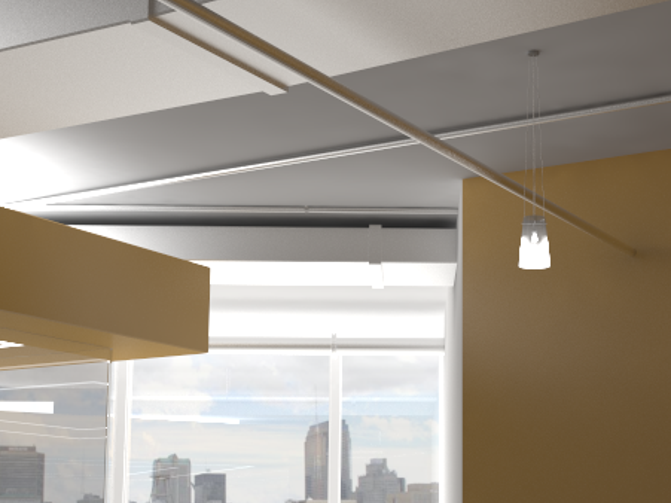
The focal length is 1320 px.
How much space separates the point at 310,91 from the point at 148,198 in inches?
116

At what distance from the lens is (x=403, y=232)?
11156 mm

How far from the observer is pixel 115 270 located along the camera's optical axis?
9932mm

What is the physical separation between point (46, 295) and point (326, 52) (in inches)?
149

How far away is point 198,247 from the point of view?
36.9 ft

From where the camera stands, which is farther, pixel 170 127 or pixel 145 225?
pixel 145 225

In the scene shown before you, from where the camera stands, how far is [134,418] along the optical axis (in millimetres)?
17910

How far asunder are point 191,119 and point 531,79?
7.57 feet

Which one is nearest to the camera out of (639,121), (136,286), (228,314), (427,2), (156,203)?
(427,2)

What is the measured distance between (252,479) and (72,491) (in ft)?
25.6

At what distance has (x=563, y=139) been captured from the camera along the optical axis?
29.6 feet

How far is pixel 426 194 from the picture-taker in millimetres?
10482

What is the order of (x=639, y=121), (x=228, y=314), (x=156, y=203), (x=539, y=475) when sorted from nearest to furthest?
1. (x=639, y=121)
2. (x=539, y=475)
3. (x=156, y=203)
4. (x=228, y=314)

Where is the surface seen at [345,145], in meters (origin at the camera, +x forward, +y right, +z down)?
(9.29, 0.08, -0.73)

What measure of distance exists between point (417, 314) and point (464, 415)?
6.15 meters

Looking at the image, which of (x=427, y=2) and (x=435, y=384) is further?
(x=435, y=384)

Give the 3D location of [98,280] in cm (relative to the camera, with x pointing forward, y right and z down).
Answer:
(977, -170, 22)

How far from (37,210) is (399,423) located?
767 cm

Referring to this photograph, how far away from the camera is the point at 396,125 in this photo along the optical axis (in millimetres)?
6488

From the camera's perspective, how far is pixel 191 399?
17926mm

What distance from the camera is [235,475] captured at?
1765 cm

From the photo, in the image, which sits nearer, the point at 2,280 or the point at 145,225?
the point at 2,280

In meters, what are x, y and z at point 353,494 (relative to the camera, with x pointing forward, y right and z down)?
(17.51, 0.23, 3.25)
